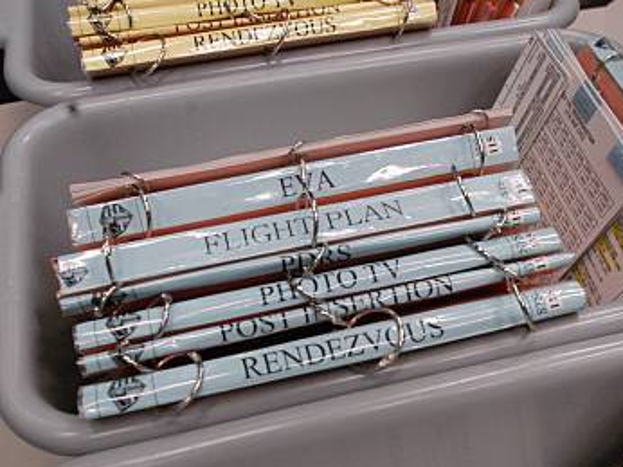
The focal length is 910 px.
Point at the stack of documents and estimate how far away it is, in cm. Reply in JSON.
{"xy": [303, 260], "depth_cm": 47.8}
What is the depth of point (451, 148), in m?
0.517
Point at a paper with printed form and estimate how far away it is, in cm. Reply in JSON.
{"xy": [569, 143], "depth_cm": 54.9}
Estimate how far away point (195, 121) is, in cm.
62.9
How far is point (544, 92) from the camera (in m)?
0.581
